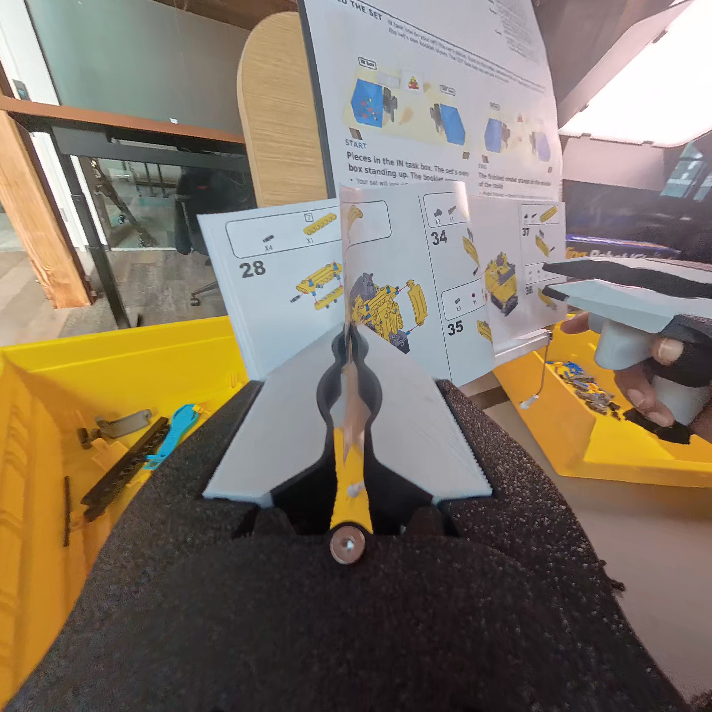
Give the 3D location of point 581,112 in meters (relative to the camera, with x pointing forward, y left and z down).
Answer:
(0.453, -0.342, -0.370)

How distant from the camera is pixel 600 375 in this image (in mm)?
529

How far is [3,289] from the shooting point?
200.3cm

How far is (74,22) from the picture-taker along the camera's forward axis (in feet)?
7.076

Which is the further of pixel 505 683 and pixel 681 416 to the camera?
pixel 681 416

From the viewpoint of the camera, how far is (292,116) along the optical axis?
0.538 ft

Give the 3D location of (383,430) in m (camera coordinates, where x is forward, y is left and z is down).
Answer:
(0.079, -0.007, 0.020)

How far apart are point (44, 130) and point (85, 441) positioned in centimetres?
139.7

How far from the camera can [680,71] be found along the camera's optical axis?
1.198ft

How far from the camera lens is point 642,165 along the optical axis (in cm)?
50.3

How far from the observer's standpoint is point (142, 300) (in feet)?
6.913

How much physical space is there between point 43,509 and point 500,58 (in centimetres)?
52.0

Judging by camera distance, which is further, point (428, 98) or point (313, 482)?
point (428, 98)

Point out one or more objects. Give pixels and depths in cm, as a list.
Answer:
- black beam [123,466]: 27.4 cm
- yellow bin [115,346]: 29.2 cm
- booklet [285,269]: 16.1 cm

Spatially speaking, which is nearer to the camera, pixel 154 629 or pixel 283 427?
pixel 154 629

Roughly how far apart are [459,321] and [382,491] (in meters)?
0.163

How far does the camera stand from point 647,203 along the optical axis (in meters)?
0.513

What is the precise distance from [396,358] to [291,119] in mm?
150
